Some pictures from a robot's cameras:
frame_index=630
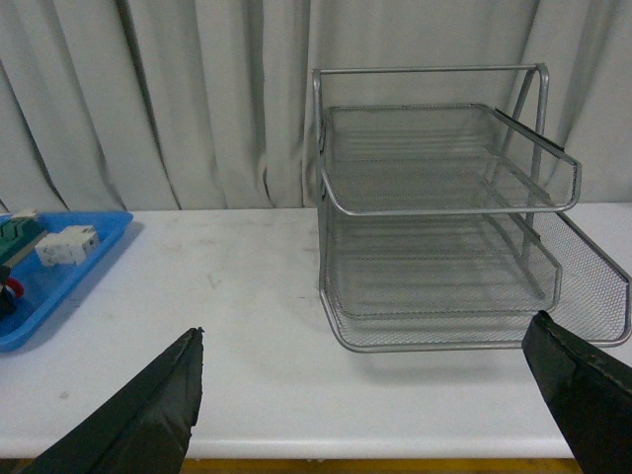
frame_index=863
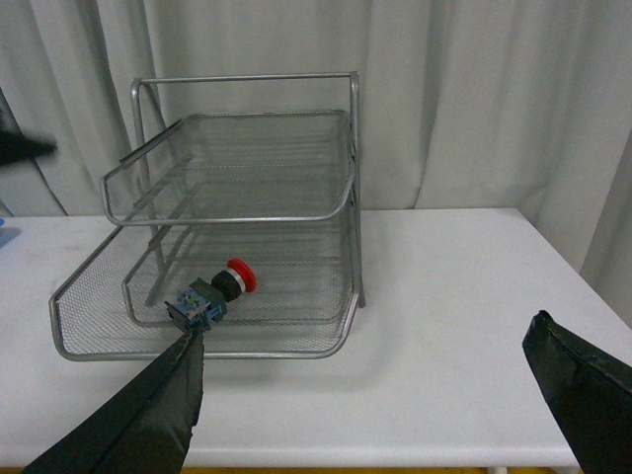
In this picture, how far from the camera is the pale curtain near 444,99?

24.7 in

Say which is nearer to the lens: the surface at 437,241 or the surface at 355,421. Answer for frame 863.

The surface at 355,421

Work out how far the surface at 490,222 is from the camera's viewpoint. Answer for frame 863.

26.9 in

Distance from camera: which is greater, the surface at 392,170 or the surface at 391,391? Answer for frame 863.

The surface at 392,170

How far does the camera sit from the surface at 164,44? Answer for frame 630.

23.1 in

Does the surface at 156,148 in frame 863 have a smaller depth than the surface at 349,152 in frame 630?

Yep

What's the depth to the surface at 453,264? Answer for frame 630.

22.7 in

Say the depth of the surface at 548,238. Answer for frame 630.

17.2 in

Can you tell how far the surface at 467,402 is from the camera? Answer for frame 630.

15.0 in

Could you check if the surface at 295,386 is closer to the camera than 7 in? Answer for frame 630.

Nope

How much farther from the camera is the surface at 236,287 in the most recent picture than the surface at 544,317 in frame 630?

10.7 in

